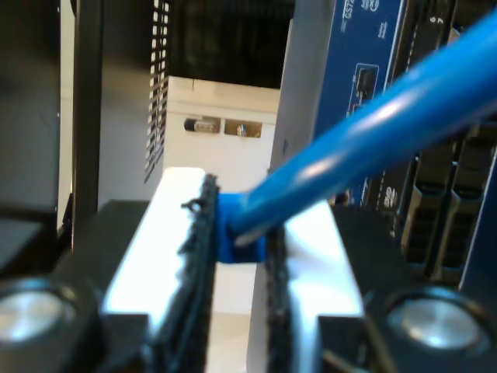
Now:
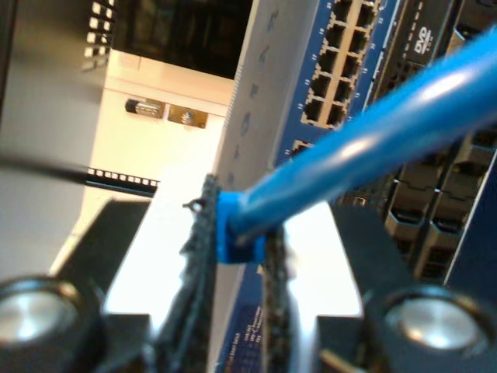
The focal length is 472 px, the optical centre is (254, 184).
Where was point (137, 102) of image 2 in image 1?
[195, 121]
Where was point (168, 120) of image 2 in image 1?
[224, 134]
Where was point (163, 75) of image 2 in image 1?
[216, 92]
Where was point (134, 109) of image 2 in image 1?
[193, 128]
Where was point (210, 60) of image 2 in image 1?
[258, 73]
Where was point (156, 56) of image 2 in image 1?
[208, 77]
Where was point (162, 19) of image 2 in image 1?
[210, 41]
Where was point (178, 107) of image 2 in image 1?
[233, 121]
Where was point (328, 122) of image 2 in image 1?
hidden
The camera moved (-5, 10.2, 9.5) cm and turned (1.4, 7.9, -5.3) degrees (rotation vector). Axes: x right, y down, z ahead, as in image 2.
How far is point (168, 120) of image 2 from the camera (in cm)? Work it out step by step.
In image 1: (224, 134)
Lens distortion: small
Without the rotation = (224, 134) rotated by (-1.4, -7.9, 5.3) degrees = (162, 139)
Parallax in y = 139 - 120 = 19 px
Pixels from centre = 139 - 184 = -45 px
Depth = (focal length · move down - pixels from centre · move ahead) / parallax = (472 · 10.2 - (-45) · 9.5) / 19 = (4814.4 - (-427.5)) / 19 = 5241.9 / 19 = 275.9 cm
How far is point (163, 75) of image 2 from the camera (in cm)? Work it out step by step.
In image 1: (216, 92)
Lens distortion: small
Without the rotation = (216, 92) rotated by (-1.4, -7.9, 5.3) degrees = (158, 96)
Parallax in y = 96 - 75 = 21 px
Pixels from centre = 96 - 184 = -88 px
Depth = (focal length · move down - pixels from centre · move ahead) / parallax = (472 · 10.2 - (-88) · 9.5) / 21 = (4814.4 - (-836)) / 21 = 5650.4 / 21 = 269.1 cm
